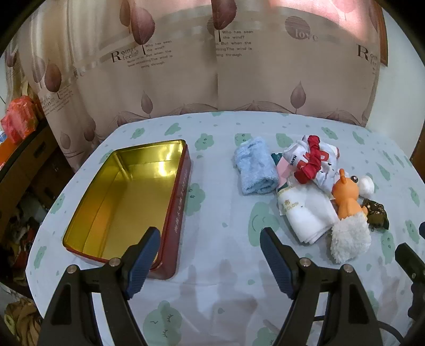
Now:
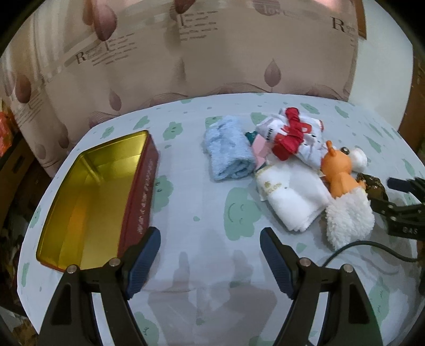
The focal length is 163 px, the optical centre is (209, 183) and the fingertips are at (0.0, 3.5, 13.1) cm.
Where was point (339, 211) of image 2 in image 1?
[342, 230]
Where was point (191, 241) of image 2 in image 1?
[219, 243]
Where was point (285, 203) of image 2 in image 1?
[300, 219]
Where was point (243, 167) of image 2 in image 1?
[267, 185]
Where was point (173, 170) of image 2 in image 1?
[205, 180]
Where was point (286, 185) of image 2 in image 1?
[302, 204]
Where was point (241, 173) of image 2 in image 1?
[265, 189]
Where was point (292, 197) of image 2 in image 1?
[306, 214]
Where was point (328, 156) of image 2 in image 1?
[339, 183]
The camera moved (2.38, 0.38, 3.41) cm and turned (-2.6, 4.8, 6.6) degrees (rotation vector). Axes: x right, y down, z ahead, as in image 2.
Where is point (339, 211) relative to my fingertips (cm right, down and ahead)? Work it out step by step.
In image 1: (342, 230)
Lens distortion: too large to triangulate
Depth ~ 12.1 cm
Right of the camera ~ 12.7 cm
Down from the camera ~ 2.8 cm
Offset = (right, down, depth) - fingertips = (12.7, 2.8, 12.1) - (0.0, 3.5, 13.1) = (12.7, -0.7, -1.0) cm
Between the fingers? no
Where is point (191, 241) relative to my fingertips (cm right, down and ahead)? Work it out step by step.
In image 1: (219, 243)
Lens distortion: small
Corrected for the turn = (219, 243) rotated by (2.6, -4.8, -6.6) degrees = (212, 234)
Shift in x = 212 - 191 = 21 px
Pixels from centre = 212 - 209 = 3 px
Depth = (focal length * move right - pixels from centre * move ahead) / shift = (163 * 2.38 - 3 * 3.41) / 21 = (387.94 - 10.23) / 21 = 377.71 / 21 = 18.0 cm
Right of the camera ~ -2.1 cm
Down from the camera ~ 6.7 cm
Offset = (right, down, depth) - fingertips = (-2.1, 6.7, 18.0) - (0.0, 3.5, 13.1) = (-2.1, 3.2, 4.9) cm
Between the fingers? no
